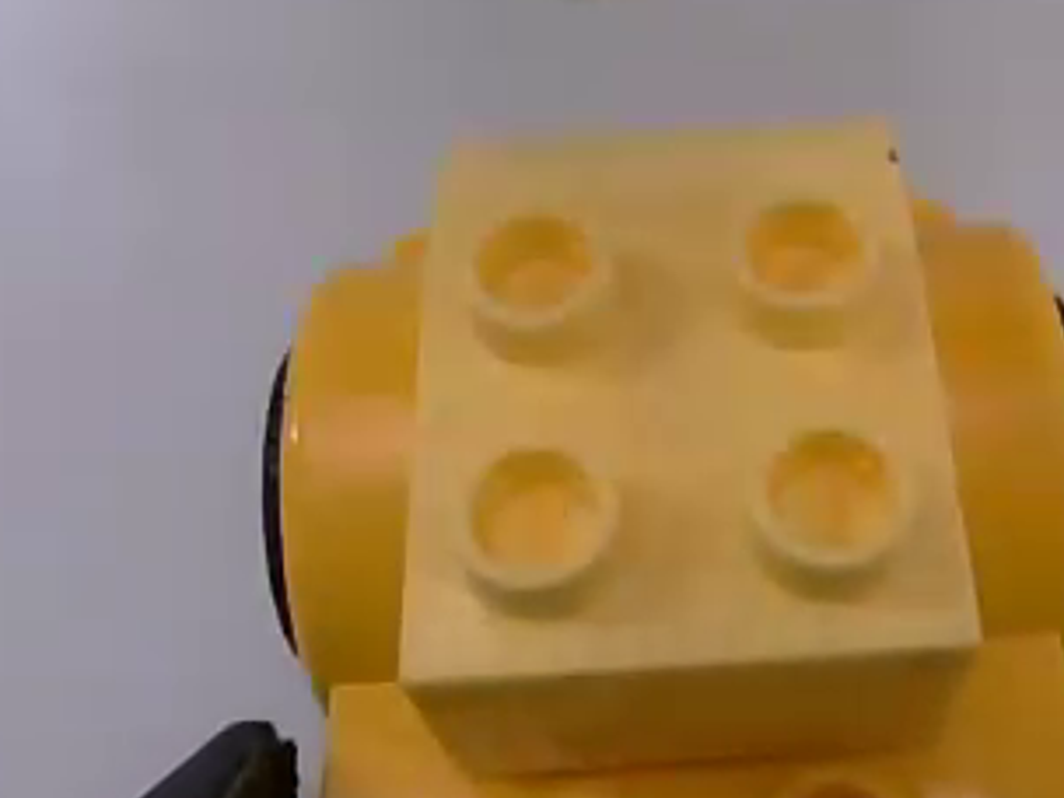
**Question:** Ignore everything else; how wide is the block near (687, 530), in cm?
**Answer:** That'd be about 3.0 centimetres.

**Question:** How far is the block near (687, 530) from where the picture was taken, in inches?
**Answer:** Roughly 3.0 inches from the viewpoint.

